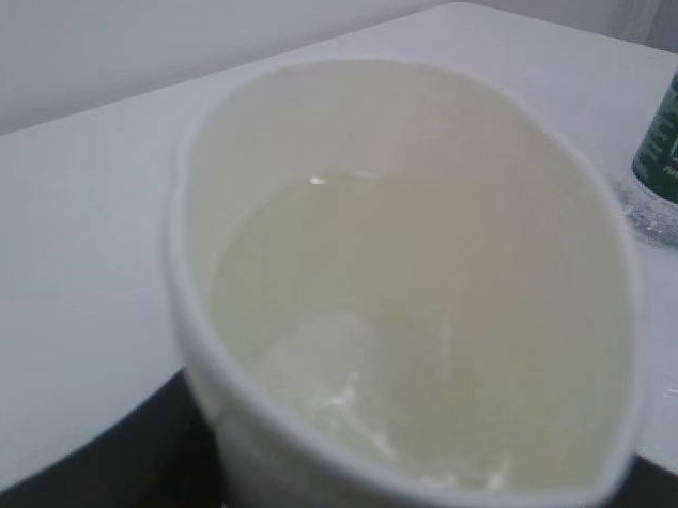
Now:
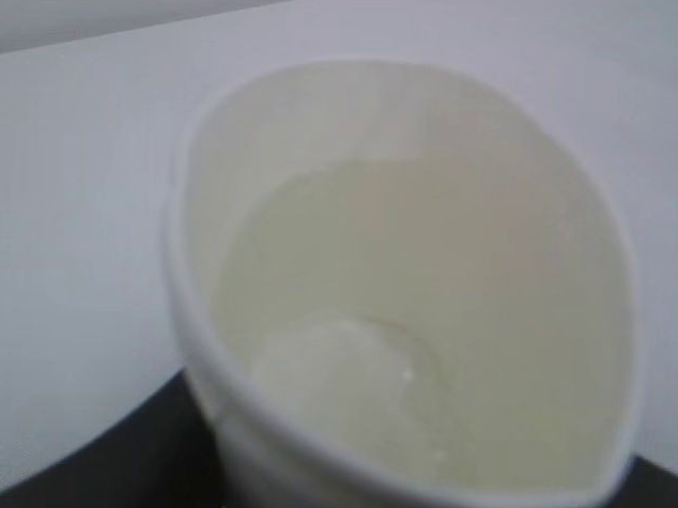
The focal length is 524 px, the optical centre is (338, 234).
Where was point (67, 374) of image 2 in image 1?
out of view
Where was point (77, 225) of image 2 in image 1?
out of view
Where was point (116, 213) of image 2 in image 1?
out of view
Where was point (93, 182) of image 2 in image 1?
out of view
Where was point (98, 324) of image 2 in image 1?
out of view
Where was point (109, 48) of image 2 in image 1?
out of view
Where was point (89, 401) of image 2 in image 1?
out of view
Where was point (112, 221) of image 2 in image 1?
out of view
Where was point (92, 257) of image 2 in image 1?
out of view
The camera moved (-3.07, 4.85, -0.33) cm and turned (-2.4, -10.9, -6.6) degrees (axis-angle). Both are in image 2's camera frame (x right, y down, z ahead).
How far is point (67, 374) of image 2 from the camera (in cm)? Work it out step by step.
In image 1: out of view, so can't triangulate
Depth by eye ≈ 13.7 cm
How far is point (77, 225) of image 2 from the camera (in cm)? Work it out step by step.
In image 1: out of view, so can't triangulate
Depth by eye ≈ 18.7 cm
